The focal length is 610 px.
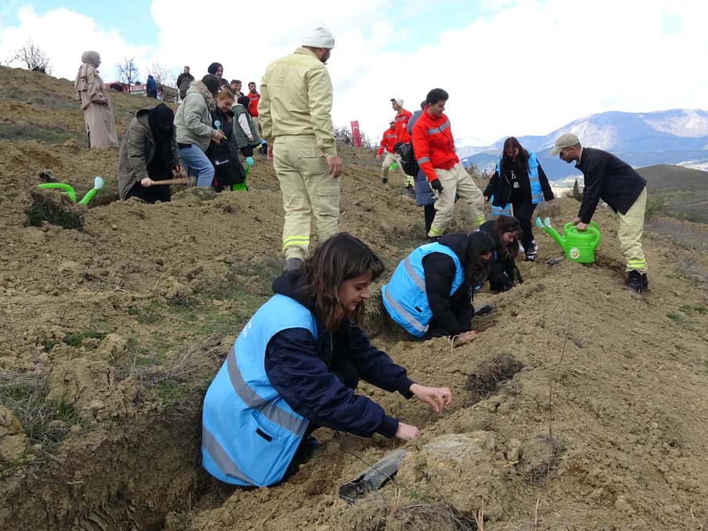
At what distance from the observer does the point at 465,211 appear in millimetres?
10768

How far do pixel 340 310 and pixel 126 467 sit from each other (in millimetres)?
1353

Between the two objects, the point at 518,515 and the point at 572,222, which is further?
the point at 572,222

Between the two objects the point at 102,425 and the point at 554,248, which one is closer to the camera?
the point at 102,425

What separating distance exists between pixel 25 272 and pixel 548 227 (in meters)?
5.43

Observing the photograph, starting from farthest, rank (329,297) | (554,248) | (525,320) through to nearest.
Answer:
(554,248)
(525,320)
(329,297)

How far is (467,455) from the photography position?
230 cm

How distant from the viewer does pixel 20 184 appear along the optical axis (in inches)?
300

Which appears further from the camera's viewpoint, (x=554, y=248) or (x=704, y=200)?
(x=704, y=200)

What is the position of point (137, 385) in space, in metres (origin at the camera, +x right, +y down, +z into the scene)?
(-1.08, 0.60, 3.14)

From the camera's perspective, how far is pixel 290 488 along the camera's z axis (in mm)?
2821

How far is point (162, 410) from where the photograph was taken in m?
3.18

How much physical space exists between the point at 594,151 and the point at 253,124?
4.66m

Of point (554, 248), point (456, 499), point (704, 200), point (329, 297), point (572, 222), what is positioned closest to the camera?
point (456, 499)

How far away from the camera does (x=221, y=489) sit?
3.23 meters

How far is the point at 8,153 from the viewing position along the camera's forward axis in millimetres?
8654

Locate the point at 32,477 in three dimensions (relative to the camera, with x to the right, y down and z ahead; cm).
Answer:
(-132, 88, 261)

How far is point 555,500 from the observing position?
224cm

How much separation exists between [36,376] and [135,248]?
2.85 meters

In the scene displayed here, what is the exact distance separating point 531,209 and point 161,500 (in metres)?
5.45

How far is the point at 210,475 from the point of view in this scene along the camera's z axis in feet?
11.0

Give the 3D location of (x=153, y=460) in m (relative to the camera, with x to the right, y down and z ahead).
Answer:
(-1.01, 0.99, 3.15)

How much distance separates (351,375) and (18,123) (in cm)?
1194
